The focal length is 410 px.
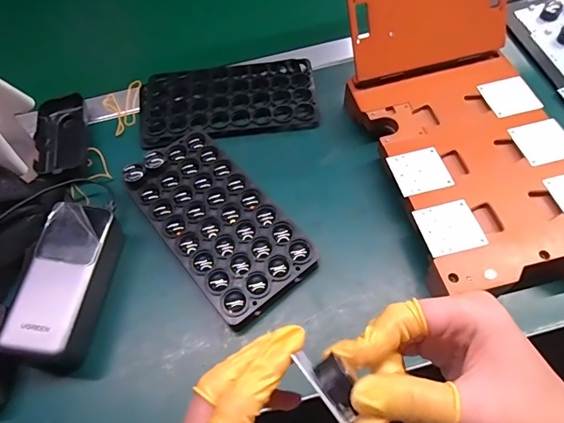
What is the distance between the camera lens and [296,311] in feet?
1.184

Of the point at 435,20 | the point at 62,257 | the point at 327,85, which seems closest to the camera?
the point at 62,257

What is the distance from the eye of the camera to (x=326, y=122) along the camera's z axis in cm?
46.3

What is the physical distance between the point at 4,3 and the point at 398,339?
2.687 ft

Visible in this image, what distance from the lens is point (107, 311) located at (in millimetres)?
365

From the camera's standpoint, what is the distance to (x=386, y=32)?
41.5cm

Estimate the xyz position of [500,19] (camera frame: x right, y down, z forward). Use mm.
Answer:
(221, -194, 430)

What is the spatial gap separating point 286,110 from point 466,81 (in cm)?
18.8

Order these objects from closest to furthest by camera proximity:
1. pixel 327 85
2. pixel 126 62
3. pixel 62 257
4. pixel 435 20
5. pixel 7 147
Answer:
pixel 62 257, pixel 7 147, pixel 435 20, pixel 327 85, pixel 126 62

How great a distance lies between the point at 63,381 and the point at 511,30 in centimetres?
60.4

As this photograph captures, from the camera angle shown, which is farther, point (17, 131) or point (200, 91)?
point (200, 91)

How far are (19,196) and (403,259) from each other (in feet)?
1.231

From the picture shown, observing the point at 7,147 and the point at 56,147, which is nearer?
the point at 7,147

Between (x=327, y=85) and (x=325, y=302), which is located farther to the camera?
(x=327, y=85)

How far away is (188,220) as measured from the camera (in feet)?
1.262

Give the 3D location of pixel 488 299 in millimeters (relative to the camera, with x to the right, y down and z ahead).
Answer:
(107, 46, 220)

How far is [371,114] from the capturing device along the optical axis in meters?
0.422

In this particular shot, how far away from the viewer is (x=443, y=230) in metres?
0.353

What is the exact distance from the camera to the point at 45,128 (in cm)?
45.4

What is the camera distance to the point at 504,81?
0.428 m

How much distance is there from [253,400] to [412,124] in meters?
0.318

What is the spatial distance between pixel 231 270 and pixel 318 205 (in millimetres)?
115

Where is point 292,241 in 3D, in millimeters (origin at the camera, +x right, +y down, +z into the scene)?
(9, 27, 368)
